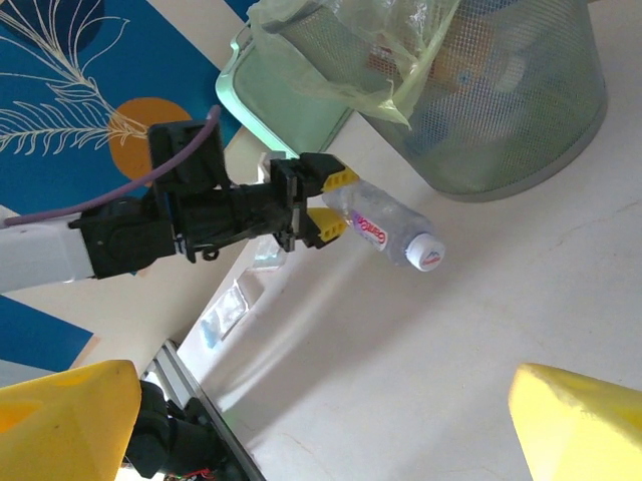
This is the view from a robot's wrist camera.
Prompt: What's the sideways correction so the jaws line up with the bin seen at <547, 124>? Measure in centimetres. Reply in plain English.
Response: Looks like 21.3 cm right.

Prompt: What is the projected distance from the fingertips to the bin seen at <547, 124> along the approach direction? Measure in centimetres. Reply in plain English.
Response: That'd be 31.5 cm.

